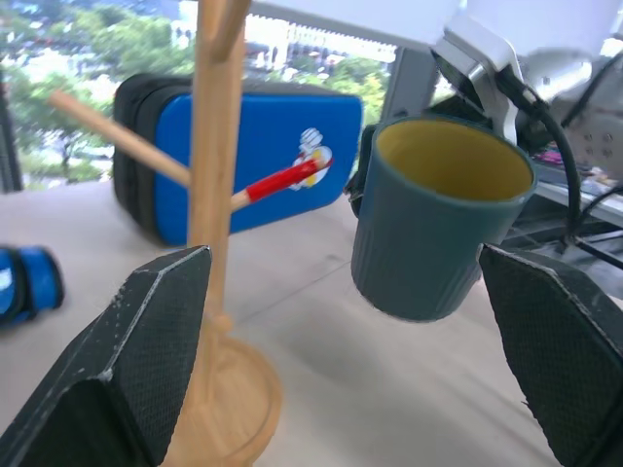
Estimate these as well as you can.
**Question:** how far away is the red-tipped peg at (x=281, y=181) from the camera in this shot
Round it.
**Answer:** 22 cm

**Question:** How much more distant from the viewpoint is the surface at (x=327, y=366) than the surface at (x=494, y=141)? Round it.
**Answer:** 14 cm

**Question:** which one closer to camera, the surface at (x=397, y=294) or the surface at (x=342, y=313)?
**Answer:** the surface at (x=397, y=294)

